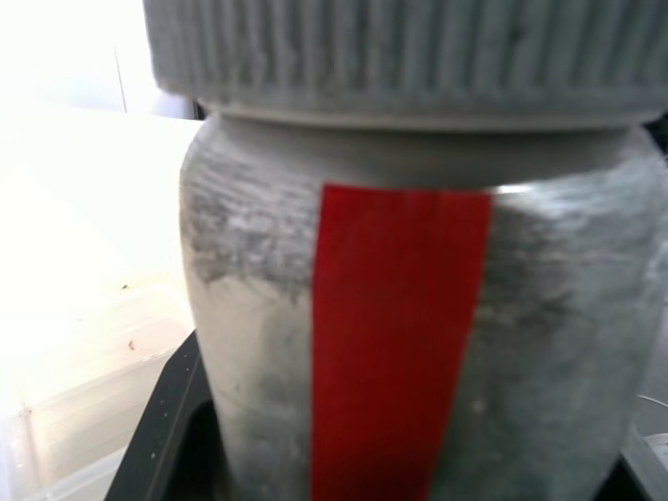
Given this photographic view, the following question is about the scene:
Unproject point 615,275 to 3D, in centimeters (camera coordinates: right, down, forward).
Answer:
(3.8, 0.3, 5.4)

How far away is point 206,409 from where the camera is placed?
6.4cm

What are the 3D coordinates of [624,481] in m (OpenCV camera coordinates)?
(0.044, 0.035, 0.061)

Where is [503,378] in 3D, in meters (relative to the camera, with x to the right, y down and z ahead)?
(0.023, 0.017, 0.055)

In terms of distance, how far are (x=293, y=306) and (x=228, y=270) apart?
1.1 cm

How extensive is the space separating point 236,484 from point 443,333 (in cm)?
4.1

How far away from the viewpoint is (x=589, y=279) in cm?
5.3

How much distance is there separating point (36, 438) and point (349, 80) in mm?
246

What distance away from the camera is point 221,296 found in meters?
0.06

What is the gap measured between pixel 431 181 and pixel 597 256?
0.02 m

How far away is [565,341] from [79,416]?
0.812 ft

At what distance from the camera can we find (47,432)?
8.24 inches

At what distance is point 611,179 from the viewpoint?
2.18 inches

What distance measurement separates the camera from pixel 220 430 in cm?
6.4

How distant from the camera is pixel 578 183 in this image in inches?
2.12

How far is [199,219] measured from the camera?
0.06 m

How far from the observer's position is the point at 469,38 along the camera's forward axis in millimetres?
47

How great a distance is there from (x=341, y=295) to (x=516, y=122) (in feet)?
0.10
